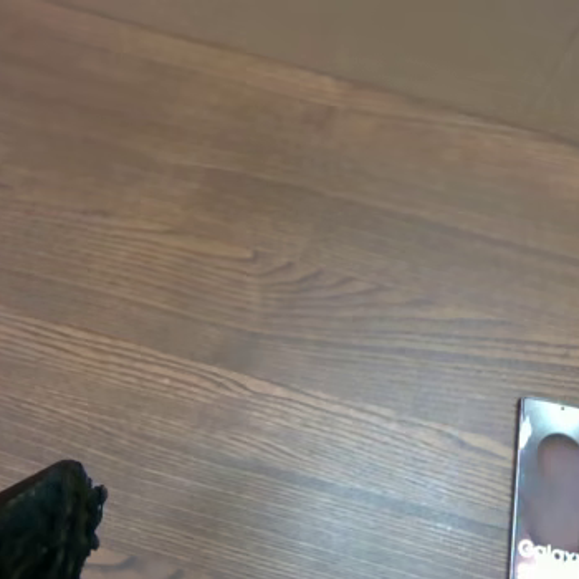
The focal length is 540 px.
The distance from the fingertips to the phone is 44.0 cm.
